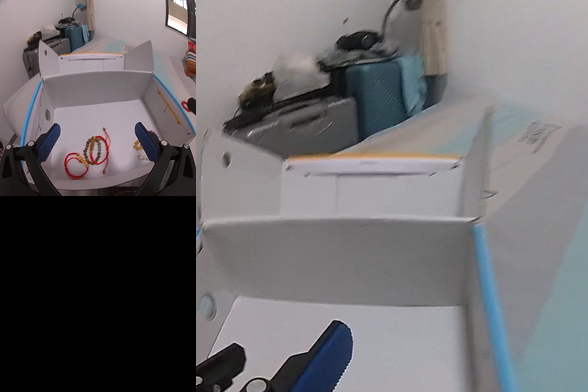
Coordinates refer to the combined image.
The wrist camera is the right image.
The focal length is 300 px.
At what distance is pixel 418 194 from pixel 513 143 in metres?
0.520

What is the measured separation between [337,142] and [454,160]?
60.3 centimetres

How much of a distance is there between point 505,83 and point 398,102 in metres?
0.464

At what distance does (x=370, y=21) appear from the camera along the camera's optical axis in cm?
124.0

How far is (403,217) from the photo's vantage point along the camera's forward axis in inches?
11.22

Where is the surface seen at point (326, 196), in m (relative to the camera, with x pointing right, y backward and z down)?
(-0.120, -0.533, -0.002)

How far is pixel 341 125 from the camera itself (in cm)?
101.1

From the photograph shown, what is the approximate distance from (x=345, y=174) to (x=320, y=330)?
28.9 cm

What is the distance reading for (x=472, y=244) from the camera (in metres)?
0.281

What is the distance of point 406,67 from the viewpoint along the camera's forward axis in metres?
1.151

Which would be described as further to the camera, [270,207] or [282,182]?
[282,182]

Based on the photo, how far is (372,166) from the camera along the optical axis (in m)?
0.527

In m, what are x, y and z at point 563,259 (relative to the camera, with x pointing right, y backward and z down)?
(0.250, -0.379, 0.091)

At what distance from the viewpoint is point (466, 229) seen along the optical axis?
276mm

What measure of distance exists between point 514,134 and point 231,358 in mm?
980

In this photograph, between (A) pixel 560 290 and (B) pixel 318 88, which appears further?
(B) pixel 318 88

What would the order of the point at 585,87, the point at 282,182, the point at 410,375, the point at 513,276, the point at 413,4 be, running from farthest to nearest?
the point at 413,4
the point at 585,87
the point at 282,182
the point at 513,276
the point at 410,375

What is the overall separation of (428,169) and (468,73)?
3.096 feet

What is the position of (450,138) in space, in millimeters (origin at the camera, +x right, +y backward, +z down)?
(174, -911, -180)

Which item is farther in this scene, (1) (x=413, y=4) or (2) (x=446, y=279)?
(1) (x=413, y=4)

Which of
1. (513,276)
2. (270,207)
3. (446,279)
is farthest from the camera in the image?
(270,207)

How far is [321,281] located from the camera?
0.333 meters

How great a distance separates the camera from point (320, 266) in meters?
0.323
